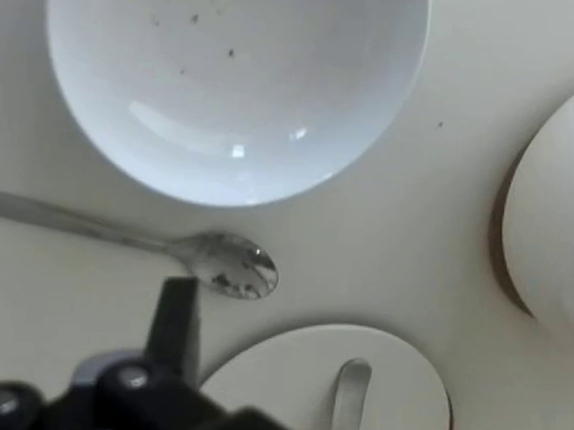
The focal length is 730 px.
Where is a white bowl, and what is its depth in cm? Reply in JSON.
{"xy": [235, 78], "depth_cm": 39.5}
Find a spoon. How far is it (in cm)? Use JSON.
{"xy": [226, 262], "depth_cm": 42.9}
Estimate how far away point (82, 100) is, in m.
0.339
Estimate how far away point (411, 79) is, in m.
0.365
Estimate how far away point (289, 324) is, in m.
0.484
